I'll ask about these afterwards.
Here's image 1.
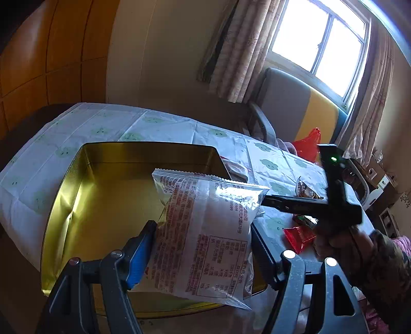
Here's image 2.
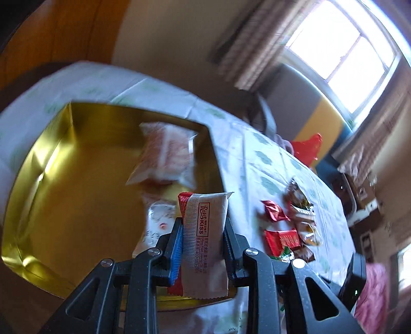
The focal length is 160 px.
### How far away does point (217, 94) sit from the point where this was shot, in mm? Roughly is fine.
1248

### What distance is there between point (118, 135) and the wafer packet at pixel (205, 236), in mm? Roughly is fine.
243

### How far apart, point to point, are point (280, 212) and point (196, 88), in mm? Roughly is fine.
1308

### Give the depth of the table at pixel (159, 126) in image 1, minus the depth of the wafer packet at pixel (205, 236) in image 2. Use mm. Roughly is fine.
334

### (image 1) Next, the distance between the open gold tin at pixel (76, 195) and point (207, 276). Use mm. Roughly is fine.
261

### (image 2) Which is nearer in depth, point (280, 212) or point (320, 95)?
point (280, 212)

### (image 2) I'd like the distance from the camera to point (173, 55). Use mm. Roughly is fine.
1031

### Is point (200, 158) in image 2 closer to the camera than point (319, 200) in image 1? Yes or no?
No

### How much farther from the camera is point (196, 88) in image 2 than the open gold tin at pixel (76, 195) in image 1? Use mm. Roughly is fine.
1026

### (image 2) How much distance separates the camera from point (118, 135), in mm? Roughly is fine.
248

